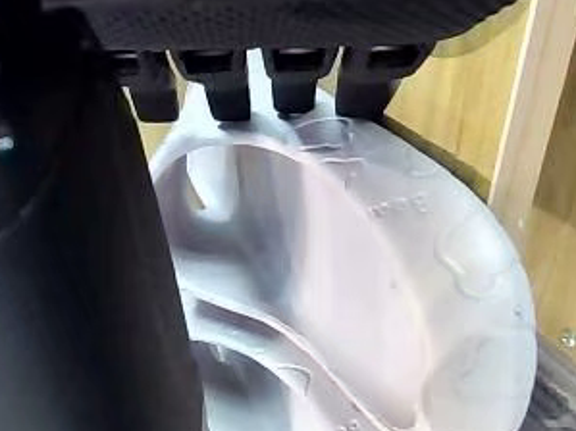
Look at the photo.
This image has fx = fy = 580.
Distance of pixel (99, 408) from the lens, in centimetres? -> Roughly 6.0 centimetres
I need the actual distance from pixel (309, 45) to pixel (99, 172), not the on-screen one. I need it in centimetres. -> Roughly 3.1 centimetres
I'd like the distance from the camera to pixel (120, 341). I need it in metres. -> Roughly 0.062 metres
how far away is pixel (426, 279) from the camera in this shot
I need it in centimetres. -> Roughly 13.8 centimetres
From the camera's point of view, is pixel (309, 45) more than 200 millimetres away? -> No
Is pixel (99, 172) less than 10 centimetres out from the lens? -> Yes
